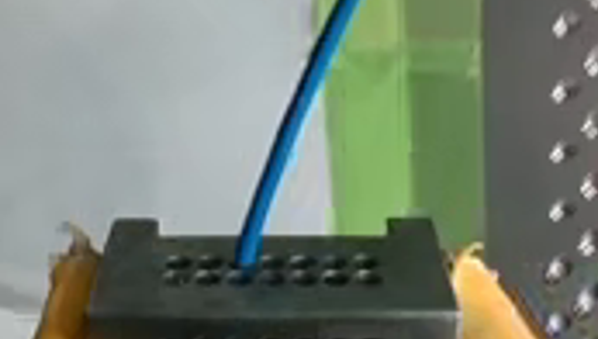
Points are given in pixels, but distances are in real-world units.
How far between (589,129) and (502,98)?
0.027 metres

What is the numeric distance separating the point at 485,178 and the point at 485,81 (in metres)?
0.032

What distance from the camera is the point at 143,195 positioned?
379 millimetres

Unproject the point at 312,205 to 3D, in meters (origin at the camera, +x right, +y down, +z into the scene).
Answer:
(0.005, 0.012, 0.355)

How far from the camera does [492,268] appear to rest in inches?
13.51

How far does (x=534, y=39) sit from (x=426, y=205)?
0.066 meters

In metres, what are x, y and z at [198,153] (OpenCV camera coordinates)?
(-0.035, -0.005, 0.363)

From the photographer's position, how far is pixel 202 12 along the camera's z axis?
34.0cm

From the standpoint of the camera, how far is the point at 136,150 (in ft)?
1.219

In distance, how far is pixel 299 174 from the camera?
1.153 feet

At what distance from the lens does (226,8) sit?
13.26 inches

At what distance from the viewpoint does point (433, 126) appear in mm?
330

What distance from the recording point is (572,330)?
13.52 inches

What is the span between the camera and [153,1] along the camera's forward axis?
1.130 feet

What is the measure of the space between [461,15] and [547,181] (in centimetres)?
5.8

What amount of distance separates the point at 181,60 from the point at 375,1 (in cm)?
7.2

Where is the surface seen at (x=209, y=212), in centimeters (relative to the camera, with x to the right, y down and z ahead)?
(-3.2, 1.5, 37.1)

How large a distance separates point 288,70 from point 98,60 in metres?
0.071
